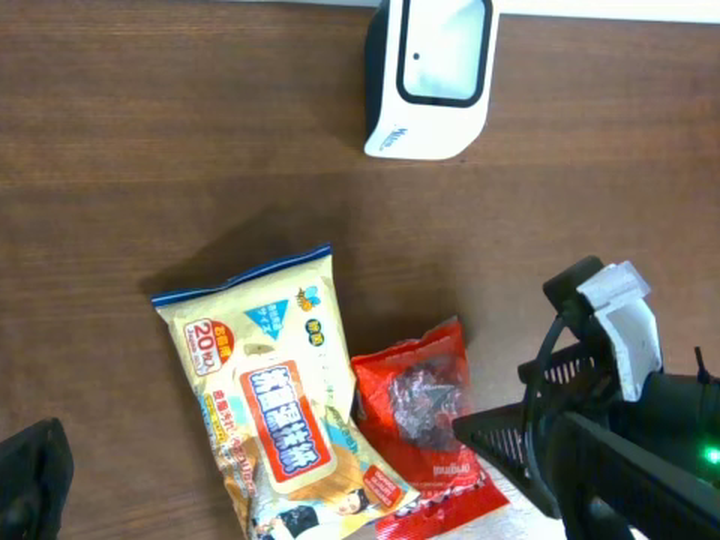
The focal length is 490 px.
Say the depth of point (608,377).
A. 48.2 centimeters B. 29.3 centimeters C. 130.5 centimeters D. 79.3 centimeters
B
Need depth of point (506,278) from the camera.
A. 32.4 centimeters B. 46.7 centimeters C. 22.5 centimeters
B
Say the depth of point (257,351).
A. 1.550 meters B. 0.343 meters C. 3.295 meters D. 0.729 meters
B
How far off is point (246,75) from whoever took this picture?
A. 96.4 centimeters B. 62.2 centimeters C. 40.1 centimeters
C
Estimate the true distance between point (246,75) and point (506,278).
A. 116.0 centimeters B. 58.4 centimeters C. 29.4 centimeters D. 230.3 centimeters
C
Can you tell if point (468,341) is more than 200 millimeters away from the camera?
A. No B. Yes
B
